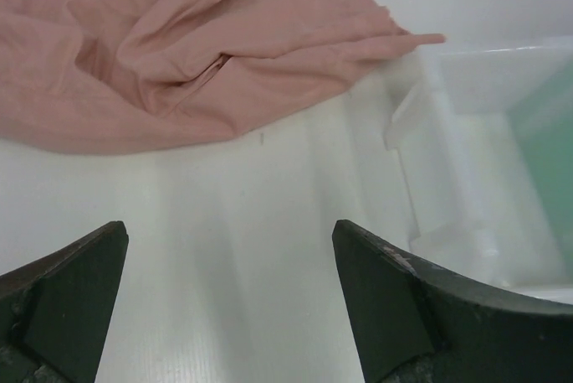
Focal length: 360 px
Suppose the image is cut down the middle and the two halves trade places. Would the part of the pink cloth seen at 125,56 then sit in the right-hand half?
yes
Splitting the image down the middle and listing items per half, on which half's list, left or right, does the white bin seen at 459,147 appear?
right
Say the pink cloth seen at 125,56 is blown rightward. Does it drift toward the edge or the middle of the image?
the middle
